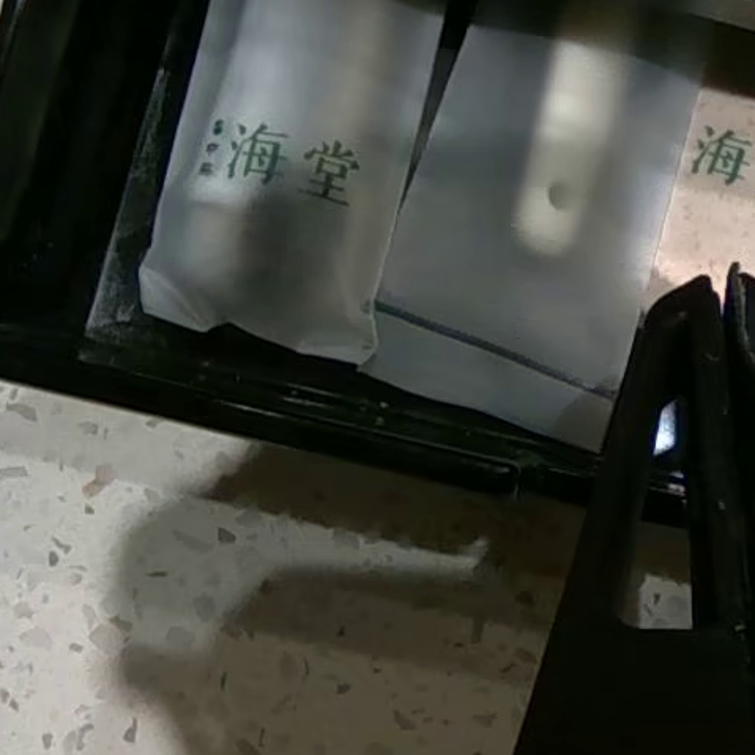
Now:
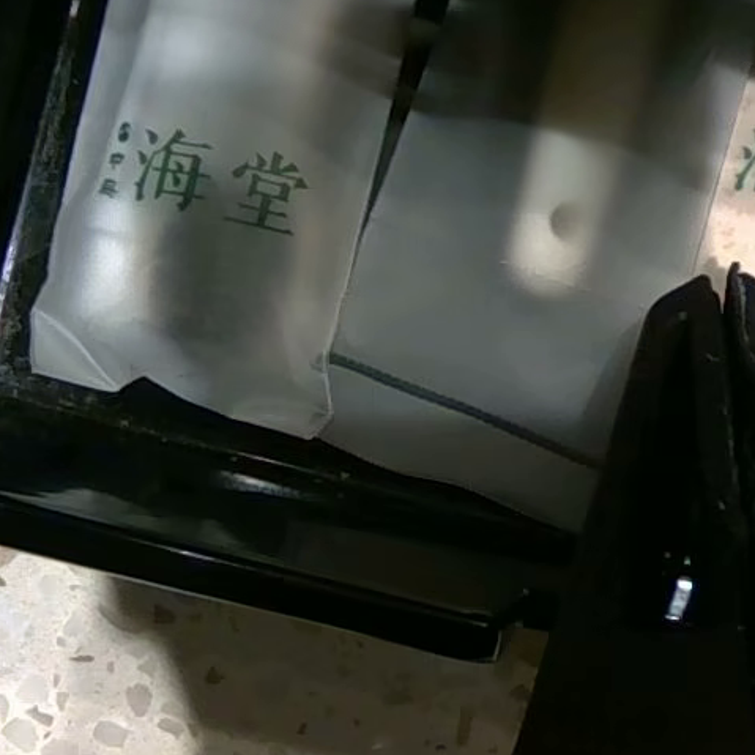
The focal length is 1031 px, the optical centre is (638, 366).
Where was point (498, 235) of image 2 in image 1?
[508, 205]
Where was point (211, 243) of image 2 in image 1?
[286, 211]
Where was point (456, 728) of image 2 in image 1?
[471, 629]
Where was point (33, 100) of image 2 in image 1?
[135, 109]
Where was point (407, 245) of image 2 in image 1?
[436, 215]
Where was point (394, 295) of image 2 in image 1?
[426, 254]
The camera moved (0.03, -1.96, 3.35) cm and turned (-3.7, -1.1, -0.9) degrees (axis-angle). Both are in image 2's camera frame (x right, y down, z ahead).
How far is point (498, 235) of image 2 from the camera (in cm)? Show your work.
Match in image 1: (508, 205)
Lens distortion: small
Without the rotation = (508, 205) rotated by (3.7, 1.1, 0.9) degrees = (530, 135)
Shift in y = 135 - 235 = -100 px
Pixels from centre = 135 - 366 = -231 px
Depth = (focal length · move down - pixels from centre · move ahead) / shift = (1031 · (-1.96) - (-231) · 3.35) / (-100) = (-2020.76 - (-773.85)) / (-100) = -1246.91 / (-100) = 12.5 cm
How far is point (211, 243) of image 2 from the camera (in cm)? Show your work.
Match in image 1: (286, 211)
Lens distortion: small
Without the rotation = (286, 211) rotated by (3.7, 1.1, 0.9) degrees = (307, 138)
Shift in y = 138 - 243 = -105 px
Pixels from centre = 138 - 366 = -228 px
Depth = (focal length · move down - pixels from centre · move ahead) / shift = (1031 · (-1.96) - (-228) · 3.35) / (-105) = (-2020.76 - (-763.8)) / (-105) = -1256.96 / (-105) = 12.0 cm
